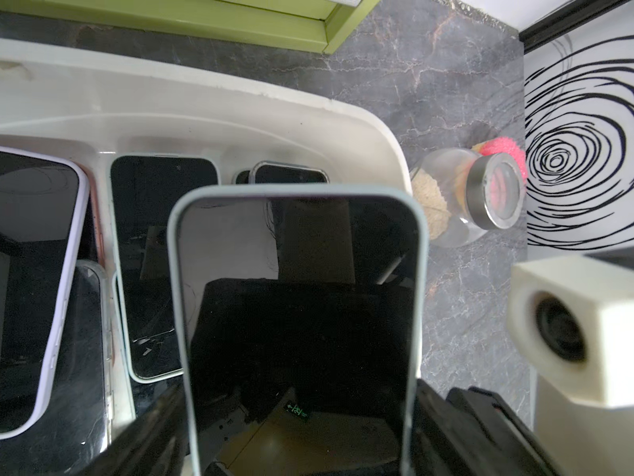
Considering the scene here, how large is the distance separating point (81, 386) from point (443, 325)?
0.399m

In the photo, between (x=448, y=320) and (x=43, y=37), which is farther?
(x=448, y=320)

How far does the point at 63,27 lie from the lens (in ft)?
0.579

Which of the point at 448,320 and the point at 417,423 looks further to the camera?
the point at 448,320

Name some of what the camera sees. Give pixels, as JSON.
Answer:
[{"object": "glass jar", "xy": [465, 194]}]

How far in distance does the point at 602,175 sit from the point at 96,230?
685 mm

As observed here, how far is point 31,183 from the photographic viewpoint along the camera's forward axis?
146mm

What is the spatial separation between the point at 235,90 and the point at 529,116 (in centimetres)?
60.9

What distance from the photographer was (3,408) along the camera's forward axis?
13.0 centimetres

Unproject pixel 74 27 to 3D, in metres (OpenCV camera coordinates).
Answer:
(-0.176, -0.143, 0.180)

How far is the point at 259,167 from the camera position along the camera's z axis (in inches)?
8.58

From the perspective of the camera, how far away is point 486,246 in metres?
0.437

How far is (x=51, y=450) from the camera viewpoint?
0.155 metres

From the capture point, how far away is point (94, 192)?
6.73 inches

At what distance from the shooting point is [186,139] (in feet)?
0.641

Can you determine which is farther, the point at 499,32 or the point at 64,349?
the point at 499,32

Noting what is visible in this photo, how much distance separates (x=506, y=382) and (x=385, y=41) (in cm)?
52.2

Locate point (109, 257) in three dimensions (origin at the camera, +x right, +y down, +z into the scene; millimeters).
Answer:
(-144, 13, 171)
